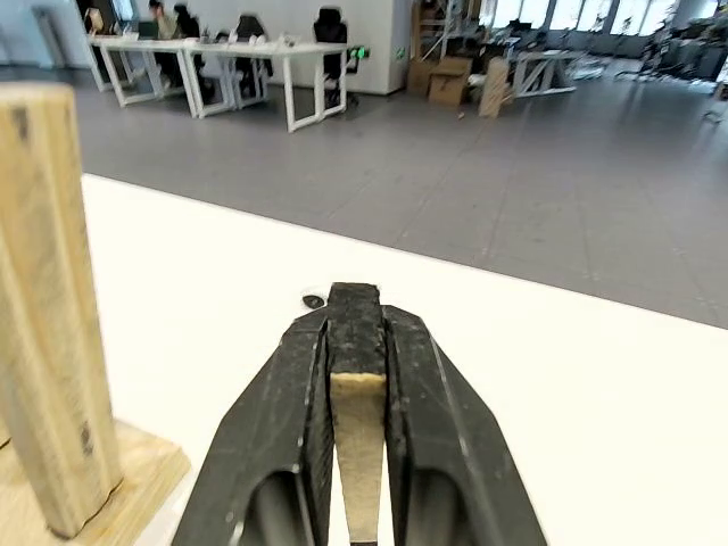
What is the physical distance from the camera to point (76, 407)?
0.151 m

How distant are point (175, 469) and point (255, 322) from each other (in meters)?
0.158

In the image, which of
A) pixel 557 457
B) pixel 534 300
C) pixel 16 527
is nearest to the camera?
pixel 16 527

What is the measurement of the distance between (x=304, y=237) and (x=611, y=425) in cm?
40.1

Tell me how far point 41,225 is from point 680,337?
0.502 m

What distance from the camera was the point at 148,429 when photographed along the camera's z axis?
0.872 ft

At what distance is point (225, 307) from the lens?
377 millimetres

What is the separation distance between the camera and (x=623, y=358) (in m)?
0.332

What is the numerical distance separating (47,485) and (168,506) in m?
0.084

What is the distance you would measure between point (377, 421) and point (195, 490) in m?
0.037

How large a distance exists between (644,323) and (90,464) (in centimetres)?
48.5

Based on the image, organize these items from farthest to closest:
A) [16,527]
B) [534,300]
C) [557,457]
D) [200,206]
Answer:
[200,206], [534,300], [557,457], [16,527]

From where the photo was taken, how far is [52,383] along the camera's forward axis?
5.39 inches

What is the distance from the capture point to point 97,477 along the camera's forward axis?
0.587 ft

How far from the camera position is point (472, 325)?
363 mm

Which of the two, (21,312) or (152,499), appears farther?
(152,499)

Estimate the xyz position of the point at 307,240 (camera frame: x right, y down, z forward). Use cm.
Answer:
(-7.5, -7.6, 48.5)

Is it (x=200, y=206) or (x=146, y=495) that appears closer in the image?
(x=146, y=495)

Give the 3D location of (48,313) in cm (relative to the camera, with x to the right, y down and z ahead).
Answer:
(-11.4, 0.7, 12.5)

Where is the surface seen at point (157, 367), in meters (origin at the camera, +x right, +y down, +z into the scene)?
(-0.182, 0.066, 0.311)

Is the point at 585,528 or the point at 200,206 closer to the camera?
the point at 585,528

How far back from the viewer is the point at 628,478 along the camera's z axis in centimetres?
24.7

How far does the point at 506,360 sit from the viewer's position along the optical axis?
0.329 metres
